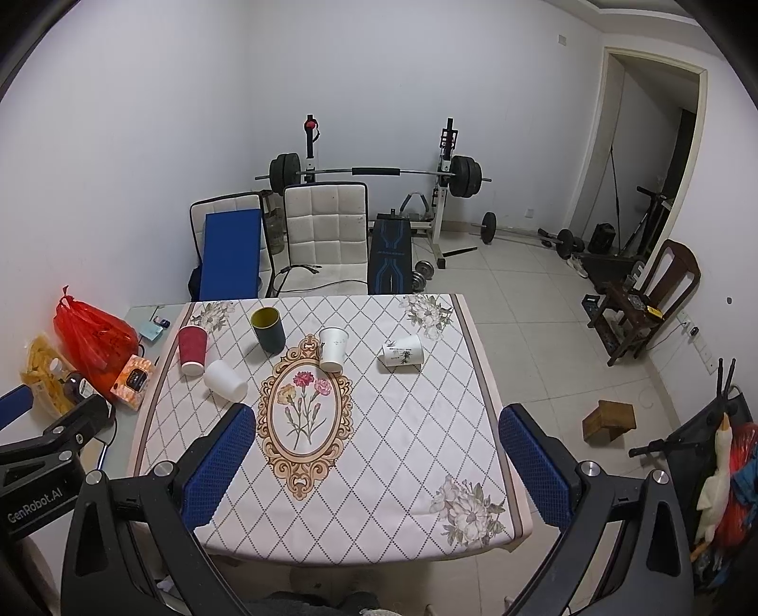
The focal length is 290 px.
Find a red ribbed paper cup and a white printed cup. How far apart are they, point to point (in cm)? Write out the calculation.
Red ribbed paper cup: pixel (192, 351), depth ≈ 62.5 cm
White printed cup: pixel (333, 349), depth ≈ 65.5 cm
Offset in the image plane ≈ 36.2 cm
Depth offset = 65.5 - 62.5 = 3.0 cm
Total distance = √(offset in the image plane² + depth offset²) = √(36.2² + 3.0²) = 36.3 cm
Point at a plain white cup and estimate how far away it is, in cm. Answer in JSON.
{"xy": [226, 380], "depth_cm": 57.6}
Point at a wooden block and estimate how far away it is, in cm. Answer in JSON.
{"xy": [609, 421], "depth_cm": 108.2}
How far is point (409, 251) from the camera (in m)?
2.01
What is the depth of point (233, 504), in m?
0.44
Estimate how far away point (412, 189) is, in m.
2.27
